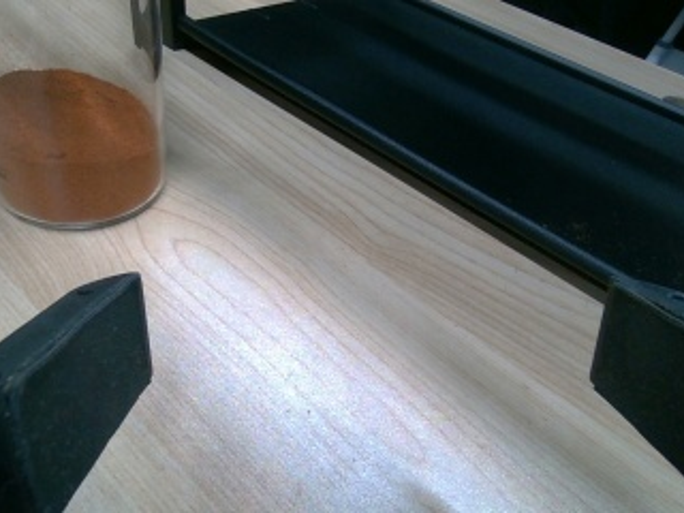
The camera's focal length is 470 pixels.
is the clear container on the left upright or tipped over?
upright

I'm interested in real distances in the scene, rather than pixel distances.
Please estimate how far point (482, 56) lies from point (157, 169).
around 331 mm

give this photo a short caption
gripper over a wooden table by a glass jar

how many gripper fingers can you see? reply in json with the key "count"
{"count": 2}

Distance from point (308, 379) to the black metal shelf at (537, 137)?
around 257 mm

